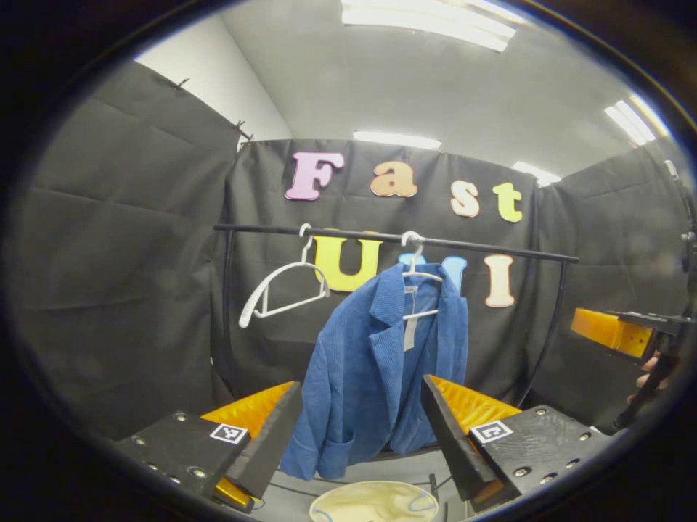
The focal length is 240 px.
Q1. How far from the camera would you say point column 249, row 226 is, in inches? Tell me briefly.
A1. The camera sees point column 249, row 226 at a depth of 21.5in.

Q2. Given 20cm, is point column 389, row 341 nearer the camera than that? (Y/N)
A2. N

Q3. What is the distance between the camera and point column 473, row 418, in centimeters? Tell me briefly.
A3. Seen from the camera, point column 473, row 418 lies at a depth of 7.5cm.

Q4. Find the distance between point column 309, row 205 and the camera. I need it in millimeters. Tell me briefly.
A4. Point column 309, row 205 appears at a camera distance of 1122mm.

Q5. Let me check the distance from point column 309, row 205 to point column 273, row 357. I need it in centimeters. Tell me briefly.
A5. A string stretched from point column 309, row 205 to point column 273, row 357 would measure 92.1cm.

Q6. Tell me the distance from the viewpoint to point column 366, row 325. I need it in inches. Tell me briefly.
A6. From the viewpoint of this photo, point column 366, row 325 is 16.0in away.

